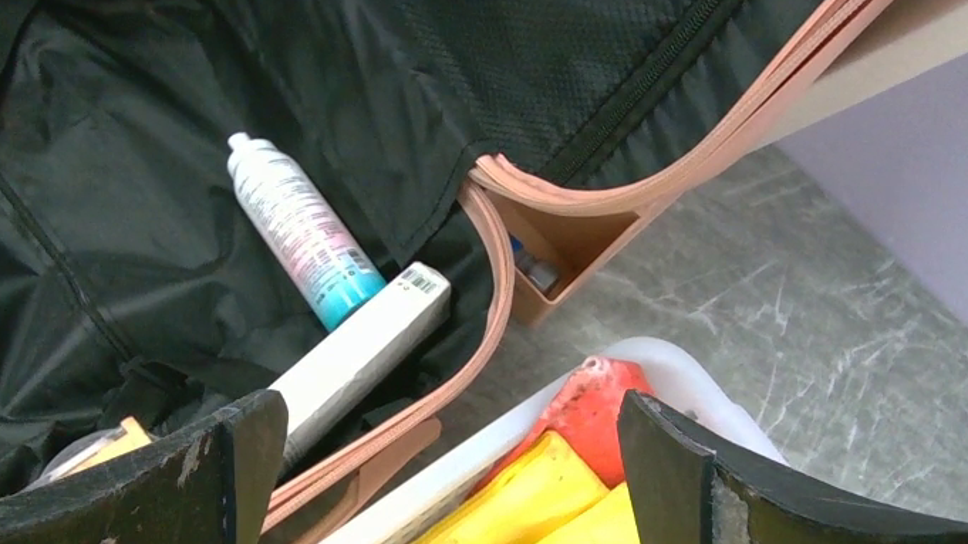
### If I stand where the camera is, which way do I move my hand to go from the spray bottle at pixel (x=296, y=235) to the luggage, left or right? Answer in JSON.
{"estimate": "left"}

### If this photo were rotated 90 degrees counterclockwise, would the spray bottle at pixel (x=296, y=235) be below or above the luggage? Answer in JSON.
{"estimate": "above"}

